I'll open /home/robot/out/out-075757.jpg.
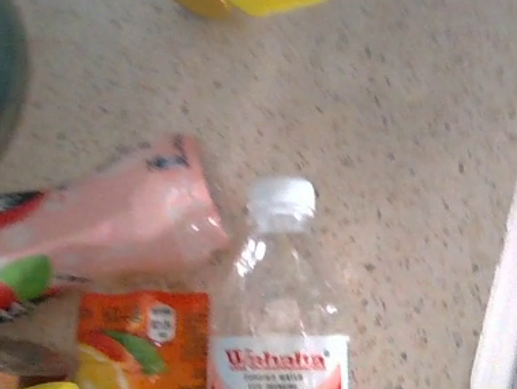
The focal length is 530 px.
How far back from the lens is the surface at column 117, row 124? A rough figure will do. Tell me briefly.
The depth is 32cm.
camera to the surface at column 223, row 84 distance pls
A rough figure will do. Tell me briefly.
31cm.
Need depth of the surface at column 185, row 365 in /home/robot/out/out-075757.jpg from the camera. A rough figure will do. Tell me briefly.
22cm from the camera.
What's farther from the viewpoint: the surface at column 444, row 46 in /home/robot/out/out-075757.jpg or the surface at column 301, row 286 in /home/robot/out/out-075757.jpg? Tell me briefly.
the surface at column 444, row 46 in /home/robot/out/out-075757.jpg
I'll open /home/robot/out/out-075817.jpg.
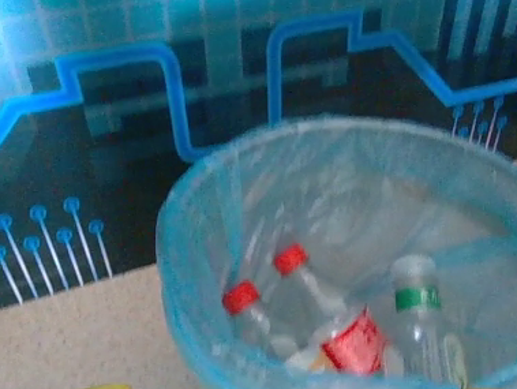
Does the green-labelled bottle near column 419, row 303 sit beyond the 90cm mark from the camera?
no
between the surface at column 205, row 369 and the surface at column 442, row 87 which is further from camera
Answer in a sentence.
The surface at column 442, row 87 is the more distant one.
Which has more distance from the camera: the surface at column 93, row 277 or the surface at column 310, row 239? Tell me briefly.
It's the surface at column 93, row 277.
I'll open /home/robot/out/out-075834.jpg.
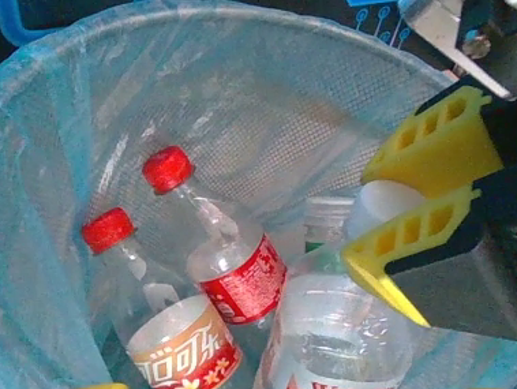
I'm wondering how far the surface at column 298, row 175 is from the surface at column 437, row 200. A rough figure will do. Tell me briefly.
Roughly 21cm in a straight line.
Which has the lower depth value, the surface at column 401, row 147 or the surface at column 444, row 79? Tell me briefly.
That would be the surface at column 401, row 147.
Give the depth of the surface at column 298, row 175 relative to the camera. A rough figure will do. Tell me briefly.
Somewhere near 38cm.
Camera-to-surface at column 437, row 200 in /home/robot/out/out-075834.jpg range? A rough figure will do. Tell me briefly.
Close to 17cm.
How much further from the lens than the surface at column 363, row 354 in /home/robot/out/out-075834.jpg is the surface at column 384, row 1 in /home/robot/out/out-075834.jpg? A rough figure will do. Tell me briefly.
The surface at column 384, row 1 in /home/robot/out/out-075834.jpg sits 44cm further back.
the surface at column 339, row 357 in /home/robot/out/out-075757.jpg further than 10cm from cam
yes
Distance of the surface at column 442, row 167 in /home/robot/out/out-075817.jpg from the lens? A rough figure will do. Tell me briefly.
Maybe 42cm.
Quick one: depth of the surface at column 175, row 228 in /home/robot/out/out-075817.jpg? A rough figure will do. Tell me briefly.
Roughly 34cm.
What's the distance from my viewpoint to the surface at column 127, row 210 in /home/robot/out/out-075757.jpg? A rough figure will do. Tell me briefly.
Depth: 23cm.
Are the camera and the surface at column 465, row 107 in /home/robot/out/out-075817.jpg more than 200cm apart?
no
